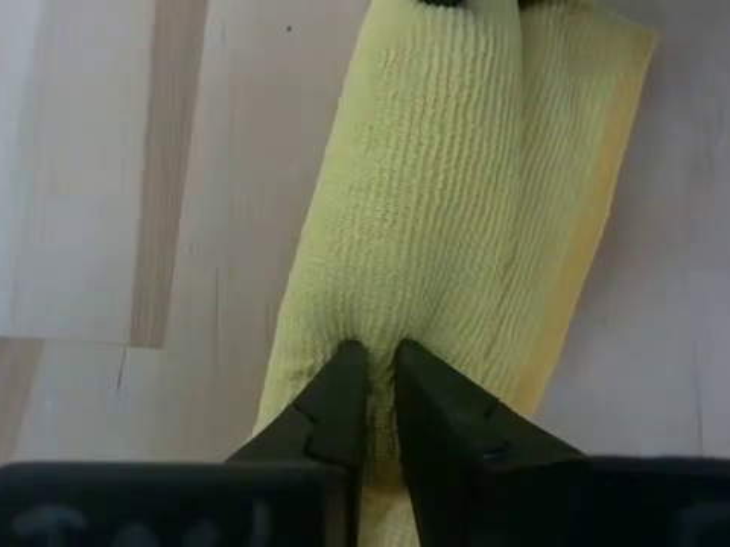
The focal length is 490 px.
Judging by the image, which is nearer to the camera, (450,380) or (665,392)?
(450,380)

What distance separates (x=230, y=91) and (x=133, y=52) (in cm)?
2.7

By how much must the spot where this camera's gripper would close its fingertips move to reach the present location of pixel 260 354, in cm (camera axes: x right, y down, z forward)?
(-2.6, 0.0, 0.6)

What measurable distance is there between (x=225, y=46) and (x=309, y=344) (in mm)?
80

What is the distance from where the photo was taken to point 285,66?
0.126 metres

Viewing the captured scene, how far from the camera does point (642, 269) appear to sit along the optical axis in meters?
0.130

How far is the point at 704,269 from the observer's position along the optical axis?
133mm

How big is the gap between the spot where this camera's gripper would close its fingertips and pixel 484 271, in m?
0.032

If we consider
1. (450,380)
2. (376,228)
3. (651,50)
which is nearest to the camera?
(450,380)

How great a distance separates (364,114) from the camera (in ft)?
0.364

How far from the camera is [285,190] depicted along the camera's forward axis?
122 millimetres

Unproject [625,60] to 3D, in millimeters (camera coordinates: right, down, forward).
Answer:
(65, -53, 128)

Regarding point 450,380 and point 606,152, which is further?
point 606,152

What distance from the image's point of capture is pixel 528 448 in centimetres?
6.2

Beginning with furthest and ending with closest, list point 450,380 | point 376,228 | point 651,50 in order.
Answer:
point 651,50
point 376,228
point 450,380

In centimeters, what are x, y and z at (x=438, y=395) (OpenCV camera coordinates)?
(1.1, 1.9, 7.9)

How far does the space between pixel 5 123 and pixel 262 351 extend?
0.085 m

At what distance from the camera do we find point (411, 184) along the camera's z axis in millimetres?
110

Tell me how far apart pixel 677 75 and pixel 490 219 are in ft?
0.241

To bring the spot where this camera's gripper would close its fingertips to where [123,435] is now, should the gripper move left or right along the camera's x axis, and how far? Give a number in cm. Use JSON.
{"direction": "left", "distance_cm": 5.7}

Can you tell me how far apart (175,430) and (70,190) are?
0.208 feet

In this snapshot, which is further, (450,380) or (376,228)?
(376,228)

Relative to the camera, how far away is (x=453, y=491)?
7.0 centimetres

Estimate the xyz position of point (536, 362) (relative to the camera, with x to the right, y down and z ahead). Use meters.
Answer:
(0.039, 0.020, 0.115)

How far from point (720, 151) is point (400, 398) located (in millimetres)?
112

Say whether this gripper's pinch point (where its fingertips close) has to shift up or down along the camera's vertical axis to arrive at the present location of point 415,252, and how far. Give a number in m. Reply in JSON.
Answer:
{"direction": "up", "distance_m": 0.023}

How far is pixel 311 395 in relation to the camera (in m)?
0.077
